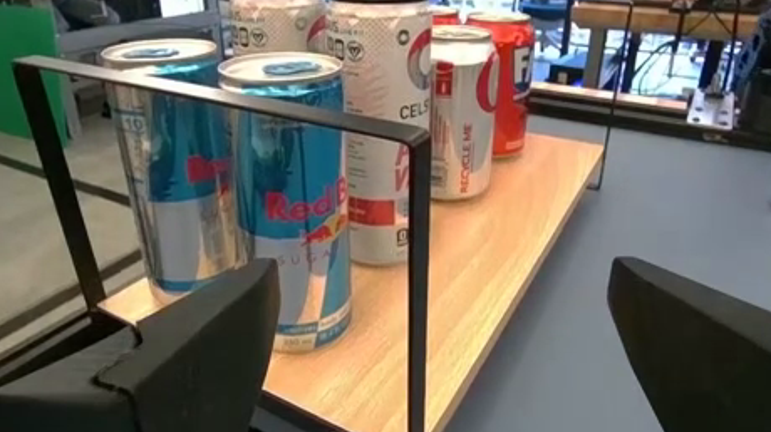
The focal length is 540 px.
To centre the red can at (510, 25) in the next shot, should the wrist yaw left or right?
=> right
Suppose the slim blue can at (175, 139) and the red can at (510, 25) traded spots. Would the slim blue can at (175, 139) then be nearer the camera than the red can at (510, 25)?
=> no
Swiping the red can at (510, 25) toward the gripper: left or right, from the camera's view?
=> left
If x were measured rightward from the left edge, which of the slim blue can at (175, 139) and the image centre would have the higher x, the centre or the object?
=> the centre
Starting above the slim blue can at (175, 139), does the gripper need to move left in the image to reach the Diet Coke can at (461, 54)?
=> no
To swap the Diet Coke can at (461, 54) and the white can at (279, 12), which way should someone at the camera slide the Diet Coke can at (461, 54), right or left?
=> left
